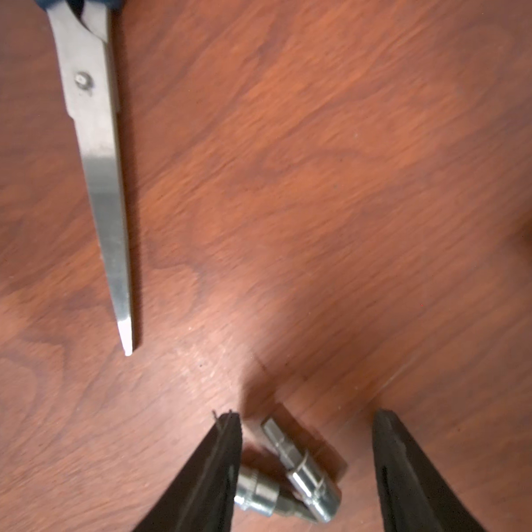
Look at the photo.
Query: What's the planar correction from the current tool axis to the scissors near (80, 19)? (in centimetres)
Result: 6.8 centimetres to the left, 10.8 centimetres up
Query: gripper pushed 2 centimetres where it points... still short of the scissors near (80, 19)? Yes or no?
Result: Yes
